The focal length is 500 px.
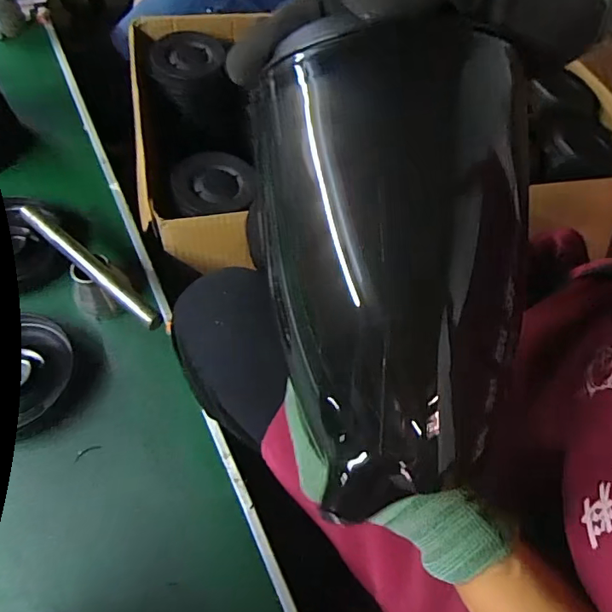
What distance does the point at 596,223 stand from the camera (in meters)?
0.724

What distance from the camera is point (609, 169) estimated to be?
701 millimetres

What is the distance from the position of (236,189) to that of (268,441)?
36.4cm

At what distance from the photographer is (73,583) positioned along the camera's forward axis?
393 millimetres

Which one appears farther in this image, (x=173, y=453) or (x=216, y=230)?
(x=216, y=230)

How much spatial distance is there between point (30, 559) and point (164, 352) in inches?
8.24

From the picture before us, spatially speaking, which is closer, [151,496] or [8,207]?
[151,496]

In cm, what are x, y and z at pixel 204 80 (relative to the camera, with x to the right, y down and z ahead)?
(-15.0, -33.3, 73.2)

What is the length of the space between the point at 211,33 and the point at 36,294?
20.32 inches

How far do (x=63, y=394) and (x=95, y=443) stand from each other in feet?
0.197

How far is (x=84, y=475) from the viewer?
44.8 cm

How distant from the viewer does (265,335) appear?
18.68 inches

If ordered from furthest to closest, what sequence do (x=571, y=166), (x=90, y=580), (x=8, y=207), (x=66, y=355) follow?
(x=571, y=166) → (x=8, y=207) → (x=66, y=355) → (x=90, y=580)

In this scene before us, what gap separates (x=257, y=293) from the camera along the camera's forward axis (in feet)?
1.575

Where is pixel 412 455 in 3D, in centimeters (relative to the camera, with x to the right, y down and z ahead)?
(6.6, 9.3, 30.6)

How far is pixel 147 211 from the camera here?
58.7cm

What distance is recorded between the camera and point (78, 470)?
0.449 meters

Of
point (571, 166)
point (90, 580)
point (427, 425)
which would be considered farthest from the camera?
point (571, 166)

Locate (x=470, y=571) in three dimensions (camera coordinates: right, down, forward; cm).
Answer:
(8.0, 12.9, 24.1)

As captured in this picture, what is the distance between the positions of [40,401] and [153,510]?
0.484 ft

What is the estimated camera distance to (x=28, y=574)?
0.392 metres

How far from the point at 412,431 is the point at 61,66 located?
0.732 m

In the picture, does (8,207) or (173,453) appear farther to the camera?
(8,207)
